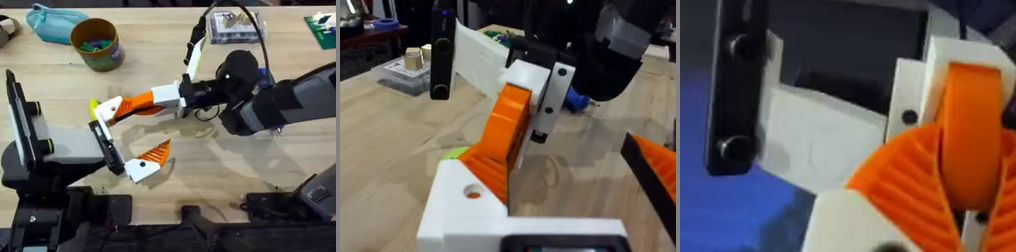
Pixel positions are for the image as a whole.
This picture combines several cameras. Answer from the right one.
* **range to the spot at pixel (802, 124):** 1 foot
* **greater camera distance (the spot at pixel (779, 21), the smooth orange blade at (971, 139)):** The spot at pixel (779, 21)
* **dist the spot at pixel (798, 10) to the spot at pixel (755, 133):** 9 feet
